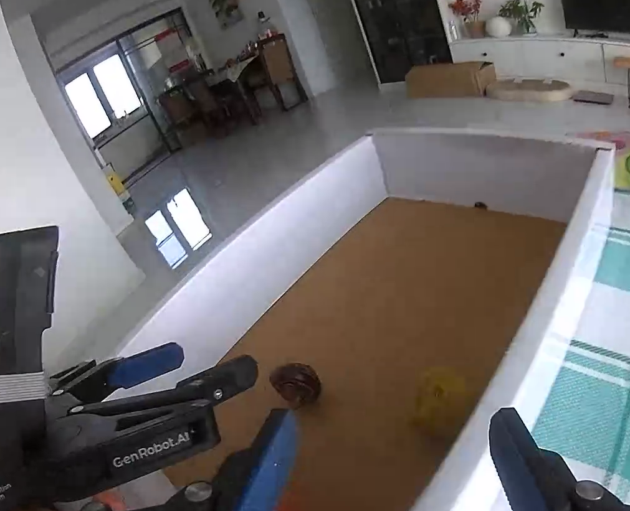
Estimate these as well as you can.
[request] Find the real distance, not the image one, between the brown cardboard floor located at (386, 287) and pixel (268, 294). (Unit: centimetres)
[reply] approx. 12.9 centimeters
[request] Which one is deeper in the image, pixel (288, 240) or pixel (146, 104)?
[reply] pixel (146, 104)
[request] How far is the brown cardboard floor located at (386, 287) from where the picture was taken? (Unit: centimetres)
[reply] approx. 37.2 centimeters
